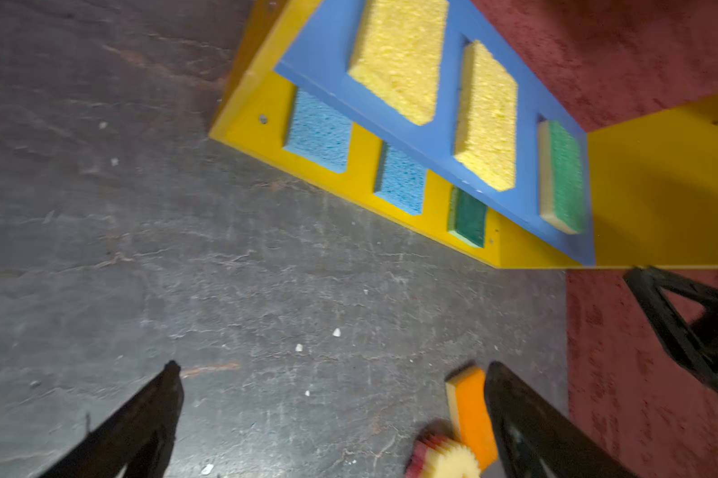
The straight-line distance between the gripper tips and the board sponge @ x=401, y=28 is 23.3 cm.
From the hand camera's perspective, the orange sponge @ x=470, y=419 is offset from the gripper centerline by 34.2 cm down.
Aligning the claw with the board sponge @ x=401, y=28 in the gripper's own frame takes 5.5 cm right and 9.8 cm up.
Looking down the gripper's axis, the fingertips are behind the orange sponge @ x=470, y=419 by 18.8 cm.
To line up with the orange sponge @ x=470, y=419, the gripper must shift right.
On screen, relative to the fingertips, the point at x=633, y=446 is lower.
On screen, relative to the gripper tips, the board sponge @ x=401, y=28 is higher.
